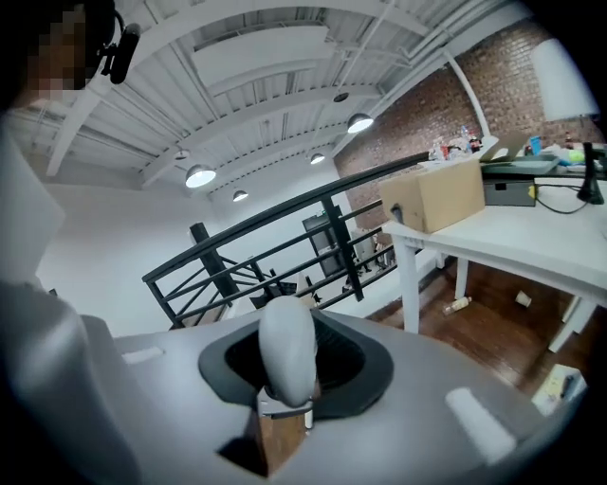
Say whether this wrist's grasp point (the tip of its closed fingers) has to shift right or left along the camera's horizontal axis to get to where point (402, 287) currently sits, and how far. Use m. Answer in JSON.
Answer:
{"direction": "right", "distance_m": 0.435}

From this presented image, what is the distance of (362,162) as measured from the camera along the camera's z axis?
171.60 inches

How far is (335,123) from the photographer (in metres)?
3.88

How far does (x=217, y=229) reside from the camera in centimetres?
511.5

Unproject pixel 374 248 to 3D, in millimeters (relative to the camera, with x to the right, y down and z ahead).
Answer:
(3142, 373, 5633)

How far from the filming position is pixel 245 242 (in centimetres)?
579.1

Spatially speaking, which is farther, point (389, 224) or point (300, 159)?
point (300, 159)

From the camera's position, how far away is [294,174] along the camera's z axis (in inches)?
227.96

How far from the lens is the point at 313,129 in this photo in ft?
12.65

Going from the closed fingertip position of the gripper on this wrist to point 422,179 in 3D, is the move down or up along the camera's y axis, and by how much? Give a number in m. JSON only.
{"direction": "up", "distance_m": 0.183}

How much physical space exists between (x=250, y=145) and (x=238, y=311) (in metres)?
3.99

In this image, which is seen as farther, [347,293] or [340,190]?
[347,293]

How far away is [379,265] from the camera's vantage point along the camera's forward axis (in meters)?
5.44

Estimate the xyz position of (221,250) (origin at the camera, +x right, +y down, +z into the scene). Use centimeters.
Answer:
(-274.7, 37.9, 468.5)

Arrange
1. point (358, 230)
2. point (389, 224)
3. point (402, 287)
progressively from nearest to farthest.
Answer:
point (389, 224), point (402, 287), point (358, 230)

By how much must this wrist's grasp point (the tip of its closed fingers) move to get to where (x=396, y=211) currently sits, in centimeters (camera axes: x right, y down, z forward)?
(30.1, -13.8, 27.4)

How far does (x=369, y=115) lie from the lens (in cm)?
289.7

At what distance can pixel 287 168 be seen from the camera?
5.70 m

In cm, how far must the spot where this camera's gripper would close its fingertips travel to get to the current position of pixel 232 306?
206.9

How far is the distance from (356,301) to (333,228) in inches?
24.35

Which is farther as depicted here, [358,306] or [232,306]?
[232,306]

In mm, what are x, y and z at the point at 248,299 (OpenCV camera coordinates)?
(-821, 959, 2119)

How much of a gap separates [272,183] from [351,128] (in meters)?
4.11

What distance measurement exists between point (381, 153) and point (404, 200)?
4.41 meters

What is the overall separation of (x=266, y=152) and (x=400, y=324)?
4.76m

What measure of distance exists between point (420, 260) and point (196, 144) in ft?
11.65

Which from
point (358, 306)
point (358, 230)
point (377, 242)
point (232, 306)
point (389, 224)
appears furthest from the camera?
point (358, 230)
